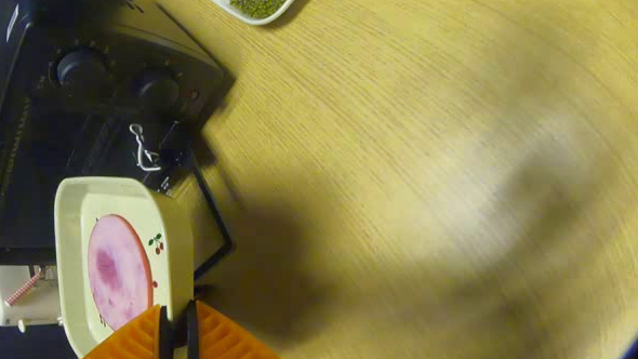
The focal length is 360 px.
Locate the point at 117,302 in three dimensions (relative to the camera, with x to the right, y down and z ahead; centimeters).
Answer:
(-10.9, 8.4, 16.3)

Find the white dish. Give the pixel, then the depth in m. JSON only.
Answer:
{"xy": [123, 264], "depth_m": 0.159}

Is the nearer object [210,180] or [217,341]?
[217,341]

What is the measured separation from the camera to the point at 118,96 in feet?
0.716

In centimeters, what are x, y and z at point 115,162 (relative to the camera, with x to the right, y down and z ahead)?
(-18.7, -1.7, 27.8)

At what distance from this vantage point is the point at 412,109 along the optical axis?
213 millimetres

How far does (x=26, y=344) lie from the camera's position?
1.845 ft

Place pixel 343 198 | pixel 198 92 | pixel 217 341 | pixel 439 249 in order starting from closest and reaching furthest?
pixel 217 341
pixel 439 249
pixel 343 198
pixel 198 92

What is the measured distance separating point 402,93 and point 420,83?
1.4 cm

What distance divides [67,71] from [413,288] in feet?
0.891

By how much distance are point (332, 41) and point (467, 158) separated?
0.439ft

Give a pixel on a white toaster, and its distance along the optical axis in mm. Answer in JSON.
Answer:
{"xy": [22, 293], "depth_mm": 336}

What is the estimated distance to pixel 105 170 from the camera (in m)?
0.278

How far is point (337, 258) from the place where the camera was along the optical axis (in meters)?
0.238

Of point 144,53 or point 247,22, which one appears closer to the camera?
point 144,53

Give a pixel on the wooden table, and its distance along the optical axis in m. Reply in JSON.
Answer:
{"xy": [451, 115], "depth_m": 0.199}

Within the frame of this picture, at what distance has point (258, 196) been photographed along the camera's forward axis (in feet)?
0.913

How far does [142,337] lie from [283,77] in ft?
0.762

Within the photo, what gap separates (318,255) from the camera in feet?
0.809

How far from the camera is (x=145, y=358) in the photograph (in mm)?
85

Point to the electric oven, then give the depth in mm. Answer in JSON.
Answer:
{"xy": [94, 93], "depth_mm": 196}
